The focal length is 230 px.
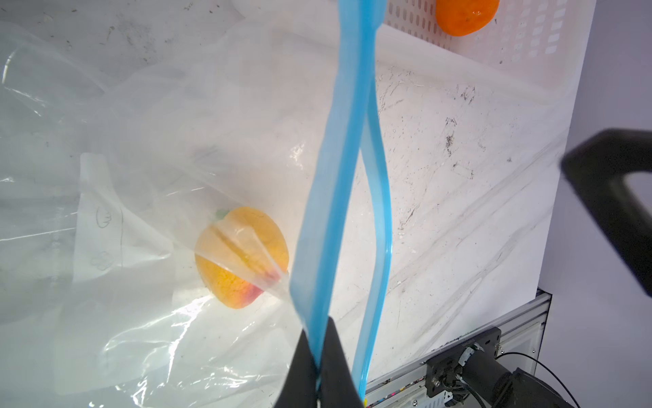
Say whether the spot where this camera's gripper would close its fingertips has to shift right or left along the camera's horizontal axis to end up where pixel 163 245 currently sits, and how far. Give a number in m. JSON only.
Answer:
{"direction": "left", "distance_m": 0.134}

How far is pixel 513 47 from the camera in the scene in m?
0.255

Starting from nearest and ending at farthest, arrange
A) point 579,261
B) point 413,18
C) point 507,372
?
point 413,18, point 507,372, point 579,261

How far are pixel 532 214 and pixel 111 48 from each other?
65.5 cm

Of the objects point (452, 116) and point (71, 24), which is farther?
point (452, 116)

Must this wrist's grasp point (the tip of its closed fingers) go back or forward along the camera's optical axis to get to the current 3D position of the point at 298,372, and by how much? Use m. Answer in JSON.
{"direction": "back", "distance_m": 0.028}

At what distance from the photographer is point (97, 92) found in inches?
6.43

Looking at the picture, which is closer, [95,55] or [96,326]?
[95,55]

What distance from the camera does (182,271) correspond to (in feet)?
0.681

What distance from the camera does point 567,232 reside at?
20.49 inches

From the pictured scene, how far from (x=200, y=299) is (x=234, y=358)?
7.7 cm

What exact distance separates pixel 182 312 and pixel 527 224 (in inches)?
23.29

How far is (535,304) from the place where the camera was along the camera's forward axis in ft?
1.765

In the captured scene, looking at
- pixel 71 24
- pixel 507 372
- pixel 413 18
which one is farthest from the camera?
pixel 507 372

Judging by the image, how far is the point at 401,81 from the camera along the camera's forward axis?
269 mm

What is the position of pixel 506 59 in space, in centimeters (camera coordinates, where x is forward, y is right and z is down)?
(26.1, 21.3, -15.0)

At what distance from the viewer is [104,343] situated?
0.192 metres

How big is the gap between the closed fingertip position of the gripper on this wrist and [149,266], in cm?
17.7

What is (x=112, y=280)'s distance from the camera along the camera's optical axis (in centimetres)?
18.7

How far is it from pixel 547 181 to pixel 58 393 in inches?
29.19

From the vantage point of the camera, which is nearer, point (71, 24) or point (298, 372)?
point (298, 372)

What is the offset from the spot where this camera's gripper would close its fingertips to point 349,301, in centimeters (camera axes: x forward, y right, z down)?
(20.3, 3.9, 7.1)

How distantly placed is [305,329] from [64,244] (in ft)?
0.669

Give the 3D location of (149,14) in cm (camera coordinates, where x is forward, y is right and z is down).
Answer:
(16.7, -12.4, -12.7)

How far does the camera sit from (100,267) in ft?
0.596

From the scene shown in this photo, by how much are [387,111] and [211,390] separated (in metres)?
0.343

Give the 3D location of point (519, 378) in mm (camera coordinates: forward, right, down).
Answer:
(366, 318, 266)
